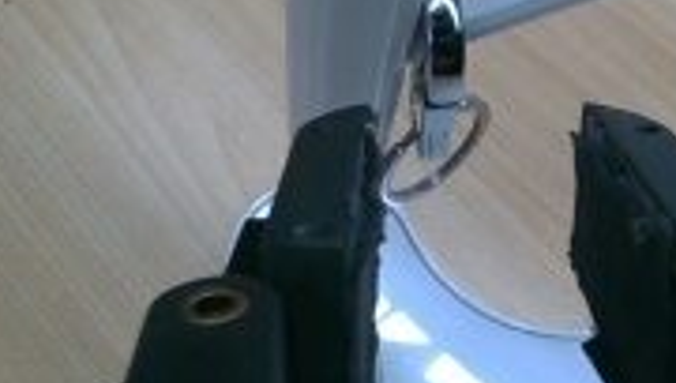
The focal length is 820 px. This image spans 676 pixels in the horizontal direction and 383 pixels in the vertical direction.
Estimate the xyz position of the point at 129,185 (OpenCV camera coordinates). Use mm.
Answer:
(-65, -2, 267)

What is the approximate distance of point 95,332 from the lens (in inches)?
9.82

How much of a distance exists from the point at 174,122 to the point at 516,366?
5.28 inches

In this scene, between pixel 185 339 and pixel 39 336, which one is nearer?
pixel 185 339

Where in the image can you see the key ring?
[441,80]

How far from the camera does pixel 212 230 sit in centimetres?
26.2

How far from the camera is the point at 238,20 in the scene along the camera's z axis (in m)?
0.291

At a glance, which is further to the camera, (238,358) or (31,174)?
(31,174)

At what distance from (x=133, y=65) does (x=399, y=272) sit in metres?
0.117

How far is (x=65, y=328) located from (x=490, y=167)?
0.461 ft

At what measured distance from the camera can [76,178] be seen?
0.267m

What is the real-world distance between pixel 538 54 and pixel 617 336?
217 mm

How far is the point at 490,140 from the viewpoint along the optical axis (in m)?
0.276

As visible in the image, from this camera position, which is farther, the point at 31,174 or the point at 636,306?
the point at 31,174

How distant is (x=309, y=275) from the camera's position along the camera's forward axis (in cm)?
7.5

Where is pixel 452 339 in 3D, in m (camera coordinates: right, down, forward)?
(0.034, 0.042, 0.238)

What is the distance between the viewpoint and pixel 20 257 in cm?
25.7

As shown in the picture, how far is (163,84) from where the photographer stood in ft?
0.919
